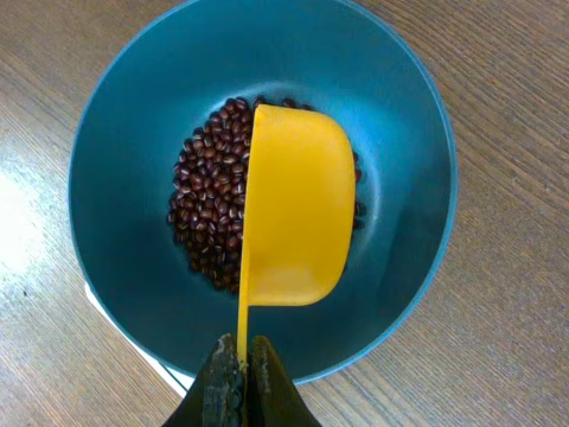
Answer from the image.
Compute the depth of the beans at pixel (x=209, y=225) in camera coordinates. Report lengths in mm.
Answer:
Approx. 219 mm
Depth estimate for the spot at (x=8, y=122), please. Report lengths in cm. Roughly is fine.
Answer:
Approx. 30 cm
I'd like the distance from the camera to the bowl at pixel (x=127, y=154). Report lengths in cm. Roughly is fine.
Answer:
Approx. 20 cm
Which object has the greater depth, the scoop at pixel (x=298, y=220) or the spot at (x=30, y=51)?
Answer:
The spot at (x=30, y=51)
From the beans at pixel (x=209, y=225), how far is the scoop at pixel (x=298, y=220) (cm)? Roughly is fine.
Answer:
Approx. 13 cm
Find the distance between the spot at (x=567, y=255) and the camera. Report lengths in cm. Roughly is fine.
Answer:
Approx. 23 cm
